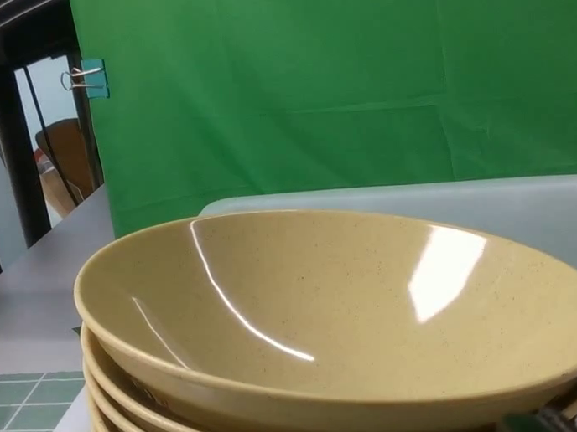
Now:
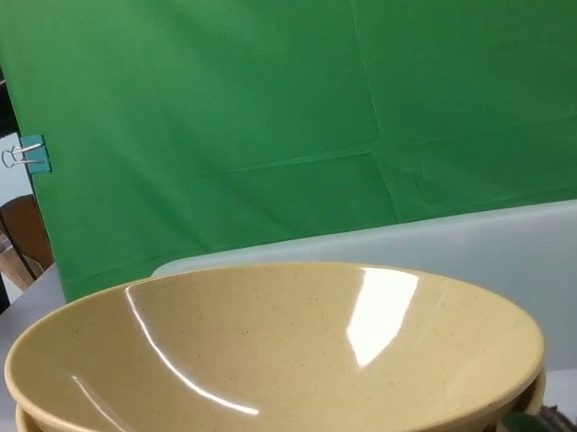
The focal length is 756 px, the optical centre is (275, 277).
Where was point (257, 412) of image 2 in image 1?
[308, 357]
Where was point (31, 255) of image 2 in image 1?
[72, 180]
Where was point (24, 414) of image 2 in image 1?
[91, 335]
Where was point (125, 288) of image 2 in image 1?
[189, 222]
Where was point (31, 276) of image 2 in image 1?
[73, 201]
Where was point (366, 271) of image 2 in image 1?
[434, 229]
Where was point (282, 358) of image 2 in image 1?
[336, 307]
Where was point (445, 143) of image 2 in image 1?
[513, 102]
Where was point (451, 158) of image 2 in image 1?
[517, 118]
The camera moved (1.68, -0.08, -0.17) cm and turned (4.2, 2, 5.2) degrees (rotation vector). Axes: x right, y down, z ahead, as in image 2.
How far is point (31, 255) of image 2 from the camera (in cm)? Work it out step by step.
In image 1: (72, 180)
Lens distortion: small
With the camera's turn undone = (72, 180) rotated by (-4.2, -2, -5.2) degrees = (39, 255)
Parallax in x = 39 - 31 = 8 px, too small to triangulate
Depth by eye ≈ 137.7 cm
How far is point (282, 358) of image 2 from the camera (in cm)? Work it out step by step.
In image 1: (336, 307)
Lens distortion: small
With the camera's turn undone = (336, 307) rotated by (-4.2, -2, -5.2) degrees = (315, 358)
Parallax in x = 315 - 282 = 33 px
Pixels from centre = 315 - 275 = 40 px
Depth = (focal length · move right - pixels from centre · move ahead) / parallax = (756 · 1.68 - 40 · (-0.17)) / 33 = (1270.08 - (-6.8)) / 33 = 1276.88 / 33 = 38.7 cm
